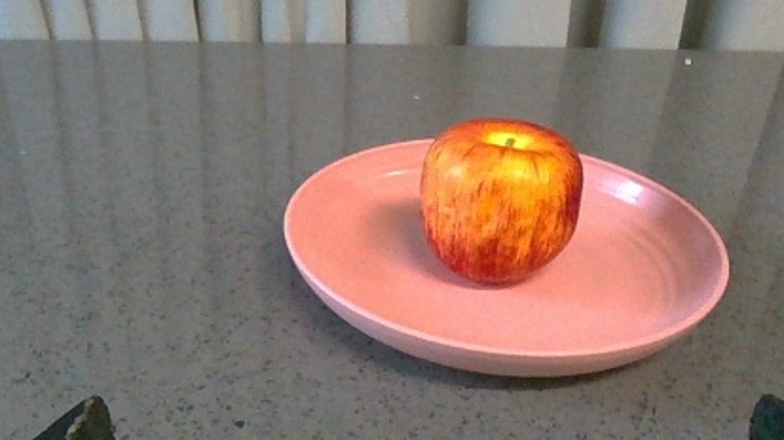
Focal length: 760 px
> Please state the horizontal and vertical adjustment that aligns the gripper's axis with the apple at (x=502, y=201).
right 5.2 centimeters and down 6.6 centimeters
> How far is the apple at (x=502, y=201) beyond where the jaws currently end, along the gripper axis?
19.3 centimeters
